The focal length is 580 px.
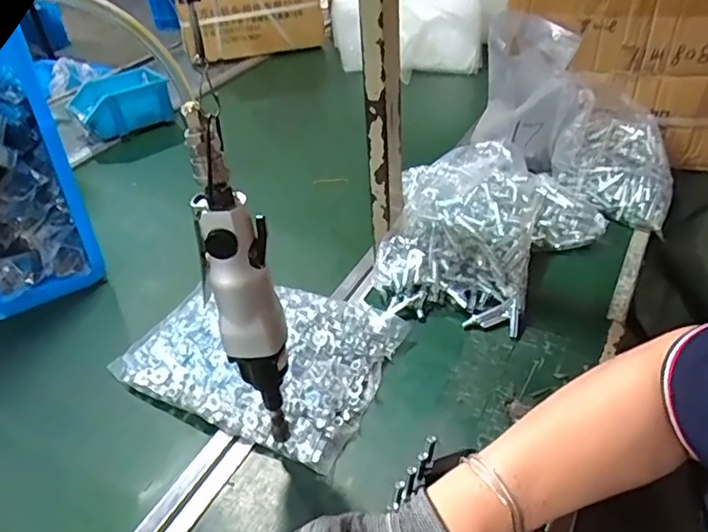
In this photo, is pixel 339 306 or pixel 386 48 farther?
pixel 339 306

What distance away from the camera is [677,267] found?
1123 millimetres

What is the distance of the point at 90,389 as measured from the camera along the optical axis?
2.050 ft

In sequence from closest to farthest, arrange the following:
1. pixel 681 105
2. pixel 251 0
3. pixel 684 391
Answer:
pixel 684 391 < pixel 681 105 < pixel 251 0

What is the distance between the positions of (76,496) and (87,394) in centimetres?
11.8

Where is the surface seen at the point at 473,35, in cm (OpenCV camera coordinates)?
(26.4, -50.9, 127.4)

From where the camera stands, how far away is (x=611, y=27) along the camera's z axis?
803 mm

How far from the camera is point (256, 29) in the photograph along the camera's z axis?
4.731 feet

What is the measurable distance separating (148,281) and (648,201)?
2.239 feet

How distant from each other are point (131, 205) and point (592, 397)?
78.9 centimetres

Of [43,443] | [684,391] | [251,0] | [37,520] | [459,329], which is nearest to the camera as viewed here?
[684,391]

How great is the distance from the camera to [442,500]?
396 millimetres

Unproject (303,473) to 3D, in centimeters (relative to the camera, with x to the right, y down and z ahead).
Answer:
(-4.7, 19.2, 53.1)

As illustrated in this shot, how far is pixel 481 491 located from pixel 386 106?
39.2 cm

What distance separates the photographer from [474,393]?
1.944 feet

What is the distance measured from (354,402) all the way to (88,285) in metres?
0.417

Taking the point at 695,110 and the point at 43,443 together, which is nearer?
the point at 43,443

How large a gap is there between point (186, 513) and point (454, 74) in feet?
3.632

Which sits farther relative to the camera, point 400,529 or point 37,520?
point 37,520

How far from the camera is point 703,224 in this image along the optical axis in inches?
42.97

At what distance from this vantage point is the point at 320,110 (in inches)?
50.75

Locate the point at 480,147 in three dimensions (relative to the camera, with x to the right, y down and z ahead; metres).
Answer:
(0.176, -0.166, 0.803)

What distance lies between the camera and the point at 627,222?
793mm
